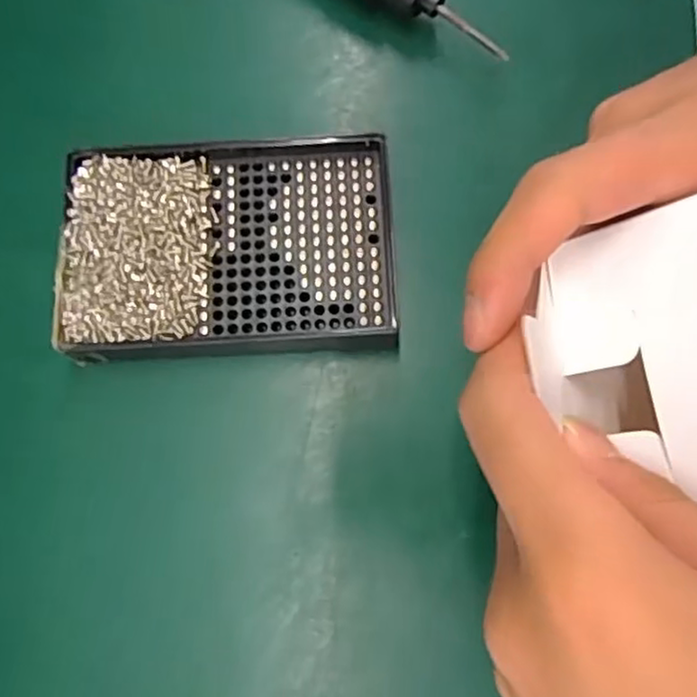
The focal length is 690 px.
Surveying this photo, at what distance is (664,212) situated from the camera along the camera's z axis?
0.18 m

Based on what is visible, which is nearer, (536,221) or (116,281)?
(536,221)

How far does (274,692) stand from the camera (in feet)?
0.88

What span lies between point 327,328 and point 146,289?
76mm

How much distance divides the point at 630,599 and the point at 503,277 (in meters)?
0.08

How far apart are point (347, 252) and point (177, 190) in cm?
7.7

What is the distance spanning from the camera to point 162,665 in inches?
10.74

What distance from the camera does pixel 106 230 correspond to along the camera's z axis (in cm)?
28.5

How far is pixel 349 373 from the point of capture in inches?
11.68

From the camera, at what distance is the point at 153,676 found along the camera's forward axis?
0.895 feet

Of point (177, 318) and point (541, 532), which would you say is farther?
point (177, 318)

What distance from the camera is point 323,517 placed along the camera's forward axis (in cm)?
28.3

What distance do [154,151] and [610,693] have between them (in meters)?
0.26

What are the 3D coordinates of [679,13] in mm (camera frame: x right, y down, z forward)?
(161, -163, 337)

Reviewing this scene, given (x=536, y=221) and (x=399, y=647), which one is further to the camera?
(x=399, y=647)

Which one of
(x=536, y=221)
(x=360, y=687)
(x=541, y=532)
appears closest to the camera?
(x=541, y=532)

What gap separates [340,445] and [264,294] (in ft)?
0.23

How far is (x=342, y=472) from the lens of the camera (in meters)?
0.29

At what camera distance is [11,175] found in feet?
1.07

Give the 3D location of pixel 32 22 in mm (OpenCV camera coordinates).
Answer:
(-157, -162, 345)

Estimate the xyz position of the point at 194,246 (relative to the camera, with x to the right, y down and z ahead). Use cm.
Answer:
(-6.5, -4.3, 29.2)

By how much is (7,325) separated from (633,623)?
11.00 inches

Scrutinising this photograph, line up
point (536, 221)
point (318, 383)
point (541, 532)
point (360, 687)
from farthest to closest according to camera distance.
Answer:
point (318, 383) > point (360, 687) > point (536, 221) > point (541, 532)
